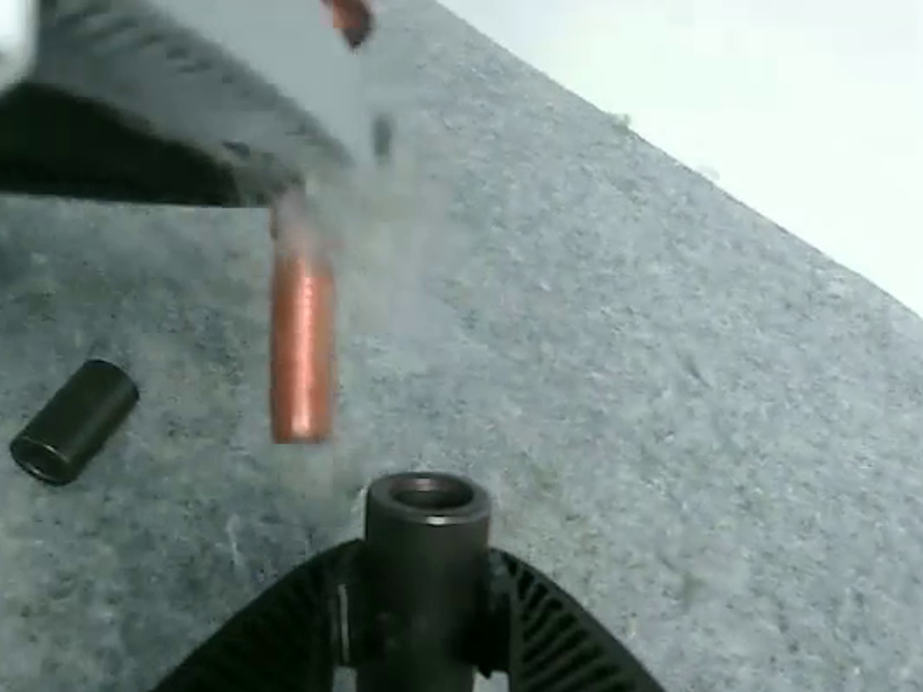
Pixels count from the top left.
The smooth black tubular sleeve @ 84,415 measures 18 millimeters across.
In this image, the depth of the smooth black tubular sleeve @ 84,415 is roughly 211 millimeters.
